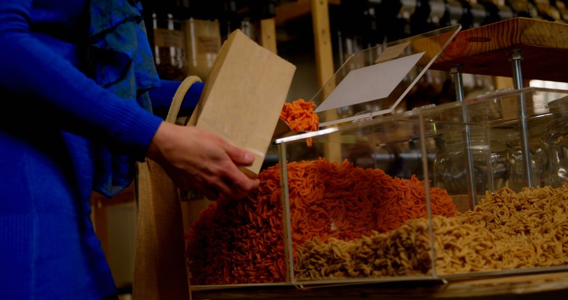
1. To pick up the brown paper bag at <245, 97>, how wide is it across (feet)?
0.4 ft
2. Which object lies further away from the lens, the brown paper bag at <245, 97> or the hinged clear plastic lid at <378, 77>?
The hinged clear plastic lid
